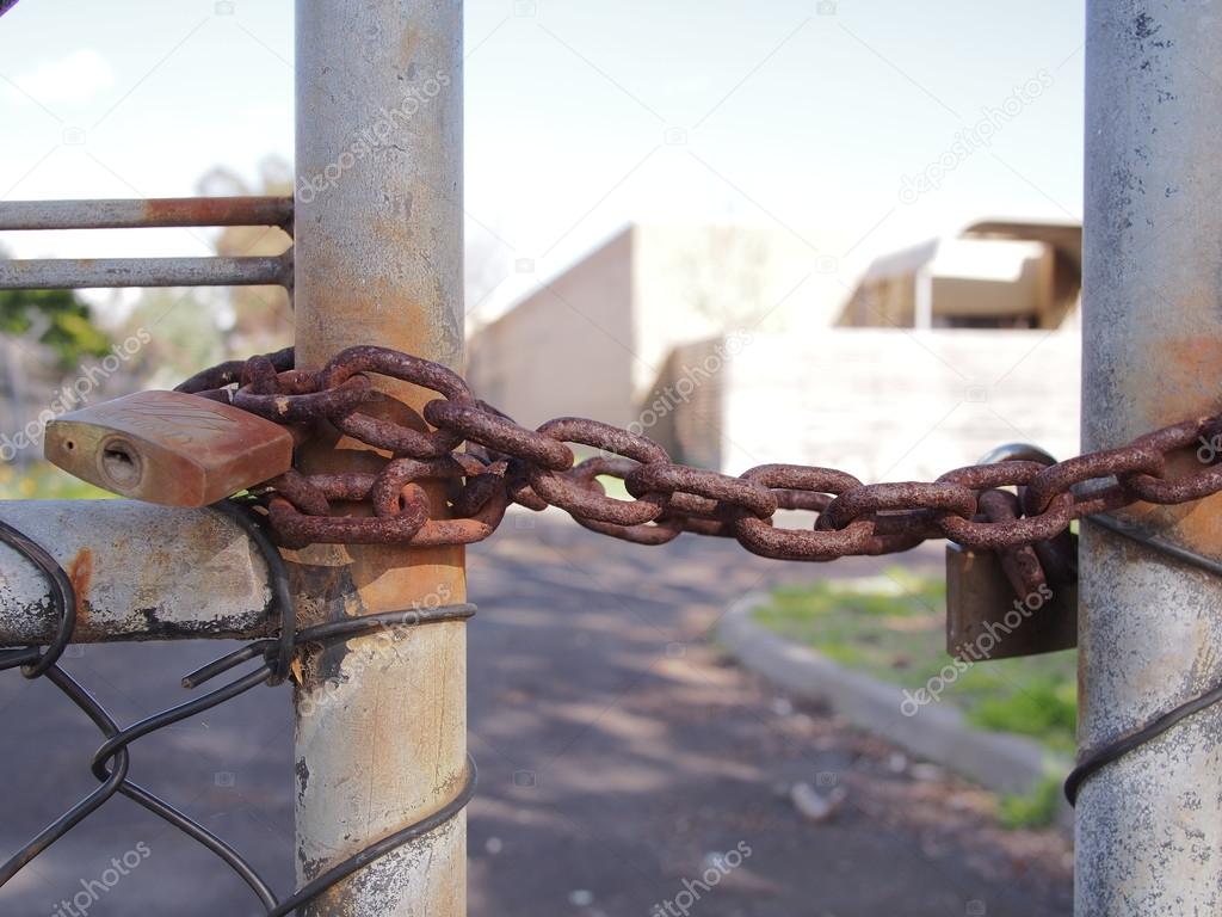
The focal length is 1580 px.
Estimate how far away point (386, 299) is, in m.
0.381
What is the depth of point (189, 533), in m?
0.380
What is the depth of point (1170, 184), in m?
0.390
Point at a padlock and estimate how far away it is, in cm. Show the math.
Pixel: (167, 448)
Endpoints: (45, 443), (292, 453)
Apparent size = sqrt((292 - 45)^2 + (453 - 443)^2) = 247 px
True size: about 5.8 cm
Depth = focal length * true size / apparent size = 1580 * 5.8 / 247 = 37.1 cm
